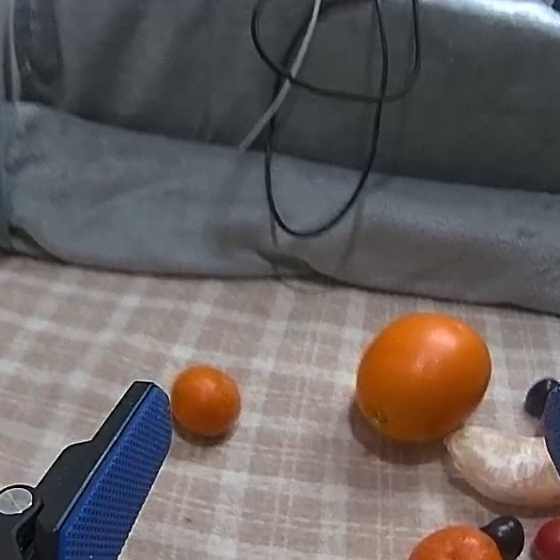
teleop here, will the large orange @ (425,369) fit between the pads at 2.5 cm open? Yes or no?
No
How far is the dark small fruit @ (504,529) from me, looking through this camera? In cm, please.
Its depth is about 22.3 cm.
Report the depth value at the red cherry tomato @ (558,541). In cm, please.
I'd estimate 21.7 cm.
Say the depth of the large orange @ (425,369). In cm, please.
The large orange @ (425,369) sits about 25.2 cm away.
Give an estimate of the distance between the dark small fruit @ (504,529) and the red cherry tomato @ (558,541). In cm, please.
Just about 2.8 cm.
